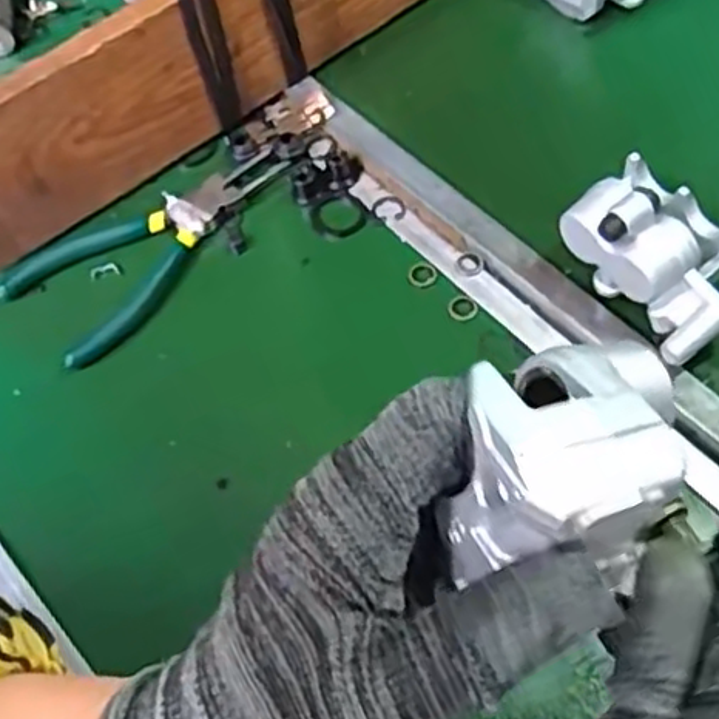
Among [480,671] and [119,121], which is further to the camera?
[119,121]

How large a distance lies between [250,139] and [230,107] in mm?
22

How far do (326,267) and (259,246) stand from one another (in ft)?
0.129

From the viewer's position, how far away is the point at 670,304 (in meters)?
0.427

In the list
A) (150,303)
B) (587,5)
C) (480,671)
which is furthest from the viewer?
(587,5)

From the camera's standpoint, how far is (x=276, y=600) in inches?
8.03

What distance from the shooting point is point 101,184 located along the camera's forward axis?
0.509m

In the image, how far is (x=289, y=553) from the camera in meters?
0.205

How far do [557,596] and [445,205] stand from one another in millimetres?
340

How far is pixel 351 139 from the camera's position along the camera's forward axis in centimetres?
53.9

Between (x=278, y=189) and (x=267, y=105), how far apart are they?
6.7cm

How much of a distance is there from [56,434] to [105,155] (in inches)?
5.89

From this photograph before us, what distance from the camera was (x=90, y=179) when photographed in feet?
1.650

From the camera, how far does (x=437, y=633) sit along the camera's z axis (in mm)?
194

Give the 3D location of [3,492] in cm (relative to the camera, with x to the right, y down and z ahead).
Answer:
(-17.8, 6.7, 48.0)

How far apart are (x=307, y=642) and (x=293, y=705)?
1.3 centimetres

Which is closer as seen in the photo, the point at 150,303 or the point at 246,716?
the point at 246,716

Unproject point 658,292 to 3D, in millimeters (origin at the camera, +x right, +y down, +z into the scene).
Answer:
(144, -32, 424)

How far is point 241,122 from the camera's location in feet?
1.809

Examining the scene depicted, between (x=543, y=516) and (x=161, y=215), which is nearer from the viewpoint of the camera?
(x=543, y=516)

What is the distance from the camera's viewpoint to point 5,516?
18.95 inches

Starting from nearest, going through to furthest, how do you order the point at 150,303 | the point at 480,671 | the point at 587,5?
the point at 480,671, the point at 150,303, the point at 587,5

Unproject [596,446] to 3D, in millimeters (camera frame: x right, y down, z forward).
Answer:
(54, 20, 202)
